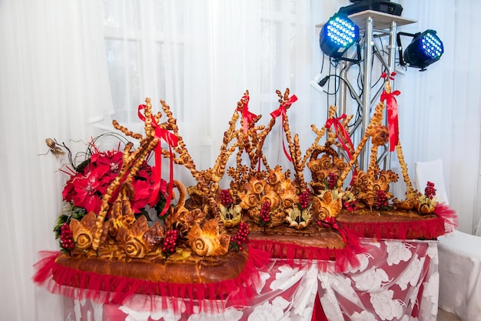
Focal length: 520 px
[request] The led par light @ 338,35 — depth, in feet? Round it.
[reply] Its depth is about 8 feet.
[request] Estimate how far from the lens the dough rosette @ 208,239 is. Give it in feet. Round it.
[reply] That's 5 feet.
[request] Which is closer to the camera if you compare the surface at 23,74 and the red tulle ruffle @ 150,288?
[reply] The red tulle ruffle @ 150,288 is nearer the lens.
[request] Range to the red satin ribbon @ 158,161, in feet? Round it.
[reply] I'd estimate 6 feet.
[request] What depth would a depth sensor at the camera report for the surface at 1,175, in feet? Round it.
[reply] 6 feet.
